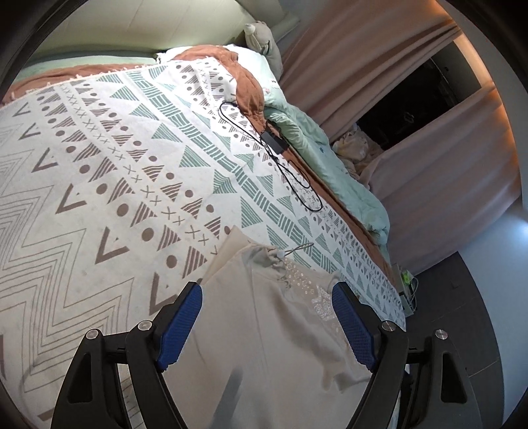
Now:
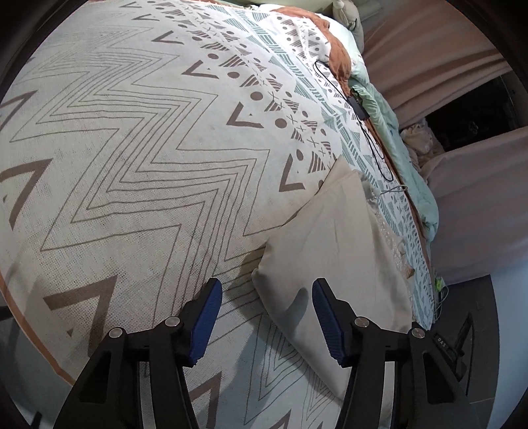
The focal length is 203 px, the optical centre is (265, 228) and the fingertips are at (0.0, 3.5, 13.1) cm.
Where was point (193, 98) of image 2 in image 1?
[66, 245]
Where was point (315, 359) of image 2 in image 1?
out of view
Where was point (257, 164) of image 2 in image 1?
[122, 301]
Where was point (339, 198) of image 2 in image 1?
[216, 292]
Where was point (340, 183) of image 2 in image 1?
[217, 276]
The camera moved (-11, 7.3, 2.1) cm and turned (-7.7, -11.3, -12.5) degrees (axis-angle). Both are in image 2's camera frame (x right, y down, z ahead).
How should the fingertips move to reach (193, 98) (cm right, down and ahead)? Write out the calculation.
In image 1: (66, 245)
Lens distortion: too large to triangulate
Depth by eye ~ 14.8 cm
Right of the camera ~ -6.5 cm
Down from the camera ~ -11.8 cm
Offset = (right, down, depth) - fingertips = (-6.5, -11.8, 14.8) - (0.0, 3.5, 13.1) = (-6.5, -15.3, 1.7) cm
Between the fingers? no
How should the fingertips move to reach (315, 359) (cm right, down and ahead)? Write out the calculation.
In image 1: out of view, so can't triangulate
Depth by eye ~ 13.5 cm
Right of the camera ~ 4.0 cm
Down from the camera ~ 10.5 cm
Offset = (right, down, depth) - fingertips = (4.0, 10.5, 13.5) - (0.0, 3.5, 13.1) = (4.0, 7.0, 0.4) cm
Between the fingers? no
